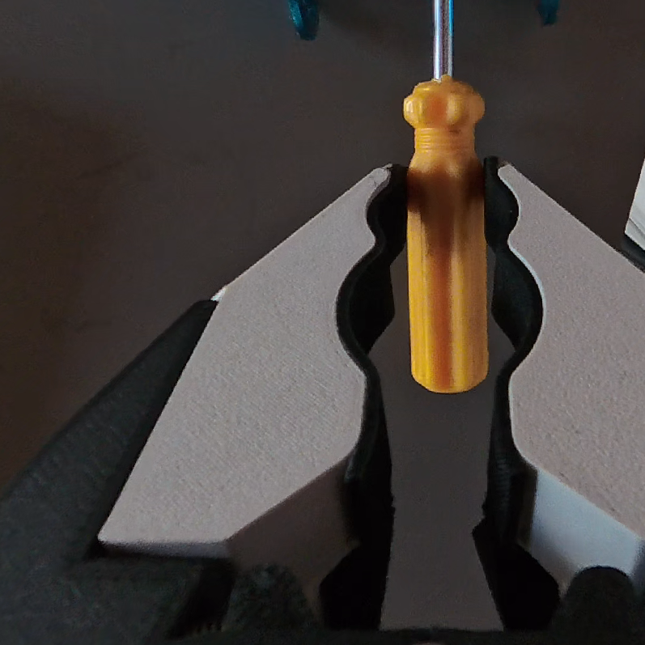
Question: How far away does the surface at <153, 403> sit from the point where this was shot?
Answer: 8.7 centimetres

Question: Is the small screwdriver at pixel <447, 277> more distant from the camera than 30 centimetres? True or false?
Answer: false

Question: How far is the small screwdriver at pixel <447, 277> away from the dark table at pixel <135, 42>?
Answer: 9.2 centimetres

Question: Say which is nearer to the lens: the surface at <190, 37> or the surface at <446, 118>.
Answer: the surface at <446, 118>

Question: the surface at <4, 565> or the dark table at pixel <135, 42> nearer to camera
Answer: the surface at <4, 565>

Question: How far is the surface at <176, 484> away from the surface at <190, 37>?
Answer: 11.6 centimetres

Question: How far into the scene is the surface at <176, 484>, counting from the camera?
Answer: 7.7 centimetres

